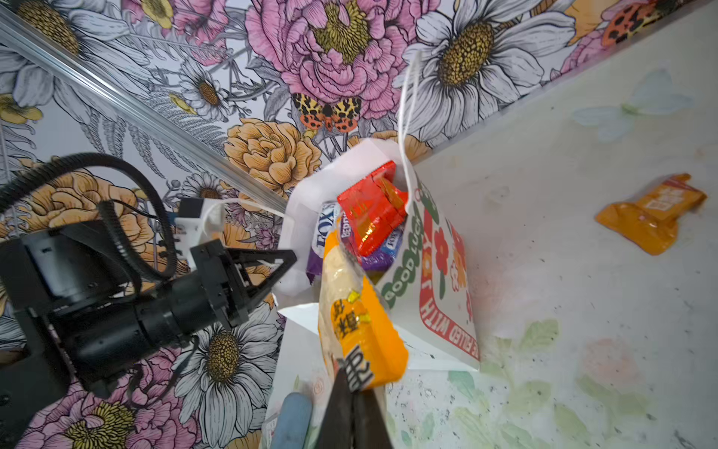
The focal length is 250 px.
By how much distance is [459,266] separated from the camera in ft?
1.021

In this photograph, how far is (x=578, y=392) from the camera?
0.903 feet

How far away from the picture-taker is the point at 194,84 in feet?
1.865

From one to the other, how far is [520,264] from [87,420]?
2.512ft

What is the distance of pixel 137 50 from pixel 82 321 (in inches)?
22.55

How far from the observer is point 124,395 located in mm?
484

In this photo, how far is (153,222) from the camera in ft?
1.939

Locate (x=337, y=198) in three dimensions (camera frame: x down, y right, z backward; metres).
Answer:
(-0.047, -0.020, -0.328)

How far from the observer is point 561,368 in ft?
0.962

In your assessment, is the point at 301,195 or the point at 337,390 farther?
the point at 301,195

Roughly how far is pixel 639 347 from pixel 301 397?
0.515 metres

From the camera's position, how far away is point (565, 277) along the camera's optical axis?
12.83 inches

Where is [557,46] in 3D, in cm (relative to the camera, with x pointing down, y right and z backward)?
(-31.1, 35.5, -43.7)

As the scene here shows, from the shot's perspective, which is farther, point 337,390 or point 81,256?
point 81,256

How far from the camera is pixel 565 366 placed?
0.953 ft

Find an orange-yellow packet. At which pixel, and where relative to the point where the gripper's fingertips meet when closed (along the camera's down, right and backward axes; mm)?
(361, 311), offset (-25, 5, 1)

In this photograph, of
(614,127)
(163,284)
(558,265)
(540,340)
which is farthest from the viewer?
(614,127)

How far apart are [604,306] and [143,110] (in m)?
0.944

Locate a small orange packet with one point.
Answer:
[653,213]
